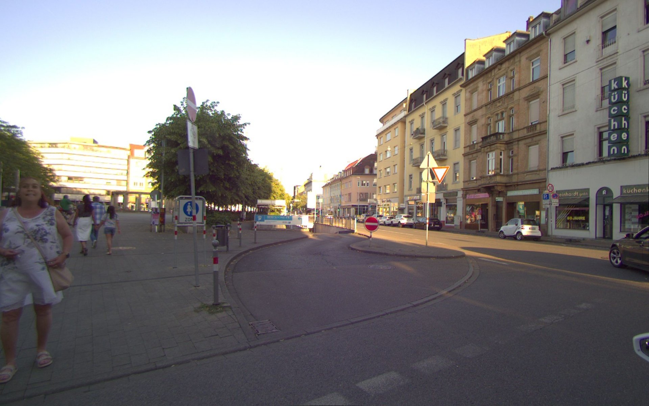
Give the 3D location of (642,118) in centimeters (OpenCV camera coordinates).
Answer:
(1945, -512, 2050)

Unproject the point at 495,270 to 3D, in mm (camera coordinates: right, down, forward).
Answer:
(4700, 1756, 9308)

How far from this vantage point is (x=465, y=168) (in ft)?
123

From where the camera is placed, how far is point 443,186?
41466 mm

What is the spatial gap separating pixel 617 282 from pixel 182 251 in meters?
11.6

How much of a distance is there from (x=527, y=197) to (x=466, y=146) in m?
10.5

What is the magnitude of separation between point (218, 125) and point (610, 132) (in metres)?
23.9

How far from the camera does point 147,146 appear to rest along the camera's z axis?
19490mm

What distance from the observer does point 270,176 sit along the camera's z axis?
53602mm

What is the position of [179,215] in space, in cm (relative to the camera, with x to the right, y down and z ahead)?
(-368, 23, 829)

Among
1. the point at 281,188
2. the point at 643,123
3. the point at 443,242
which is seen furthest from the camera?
the point at 281,188

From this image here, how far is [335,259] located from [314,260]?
0.67m

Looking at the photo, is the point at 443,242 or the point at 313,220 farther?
the point at 313,220

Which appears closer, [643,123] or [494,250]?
[494,250]

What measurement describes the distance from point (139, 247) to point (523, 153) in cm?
3010

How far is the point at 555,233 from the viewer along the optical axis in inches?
1017

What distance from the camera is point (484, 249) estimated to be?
14119mm

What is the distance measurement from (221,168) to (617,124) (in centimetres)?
2409

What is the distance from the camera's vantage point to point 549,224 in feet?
86.2

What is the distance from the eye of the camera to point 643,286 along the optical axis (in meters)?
7.37

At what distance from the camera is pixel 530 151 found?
28.6 m

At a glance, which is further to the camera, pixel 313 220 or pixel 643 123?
pixel 313 220

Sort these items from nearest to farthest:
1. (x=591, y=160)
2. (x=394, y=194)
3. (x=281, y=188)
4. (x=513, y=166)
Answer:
(x=591, y=160) < (x=513, y=166) < (x=394, y=194) < (x=281, y=188)
